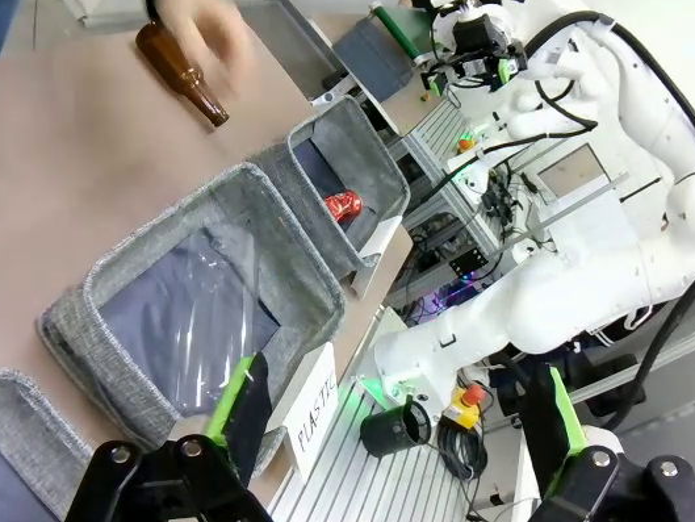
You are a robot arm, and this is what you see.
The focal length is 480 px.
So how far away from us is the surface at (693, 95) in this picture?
217.2 centimeters
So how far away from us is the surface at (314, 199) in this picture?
62.2 centimeters
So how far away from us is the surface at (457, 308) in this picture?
88.0 centimeters
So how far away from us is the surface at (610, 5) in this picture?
220.1 centimeters
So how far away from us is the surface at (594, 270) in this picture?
66.1 centimeters
